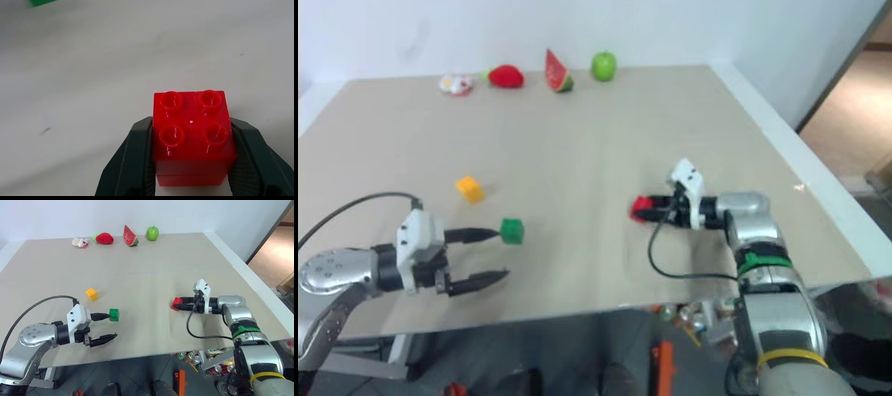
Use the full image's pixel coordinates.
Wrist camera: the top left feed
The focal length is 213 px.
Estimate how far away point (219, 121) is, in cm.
8.0
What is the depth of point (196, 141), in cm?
7.6
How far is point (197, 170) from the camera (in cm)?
8.2
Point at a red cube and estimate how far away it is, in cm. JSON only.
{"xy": [193, 135], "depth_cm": 7.7}
